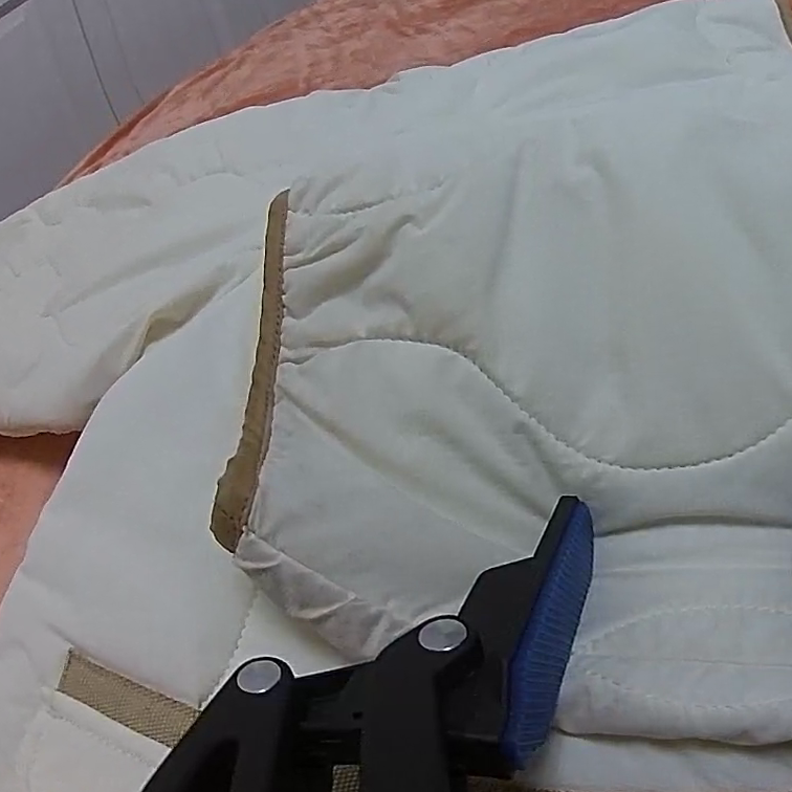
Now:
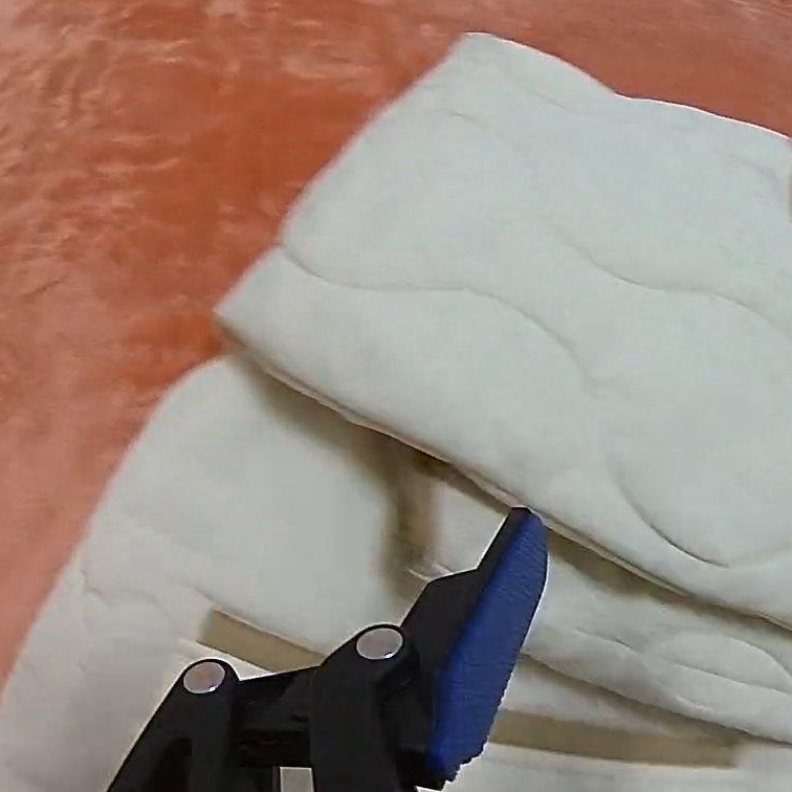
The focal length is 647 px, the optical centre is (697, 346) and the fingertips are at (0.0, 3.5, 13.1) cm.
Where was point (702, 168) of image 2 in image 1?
[663, 45]
